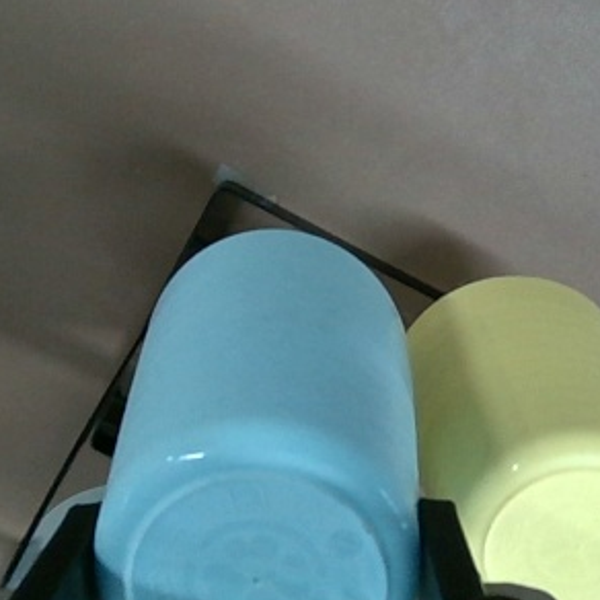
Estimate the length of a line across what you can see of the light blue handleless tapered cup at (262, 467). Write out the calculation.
Real size: about 5.4 cm
Edge pixels: (111, 467), (416, 467)
Size in the image = 416 - 111 = 305 px
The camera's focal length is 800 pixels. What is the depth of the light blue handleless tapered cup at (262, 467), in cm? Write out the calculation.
Depth = focal length * real size / size in the image = 800 * 5.4 / 305 = 14.2 cm
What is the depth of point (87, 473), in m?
0.360
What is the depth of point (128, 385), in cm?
34.6
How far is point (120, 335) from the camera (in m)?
0.344
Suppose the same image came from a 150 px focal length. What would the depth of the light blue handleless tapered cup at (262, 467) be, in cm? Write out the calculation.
Depth = focal length * real size / size in the image = 150 * 5.4 / 305 = 2.7 cm
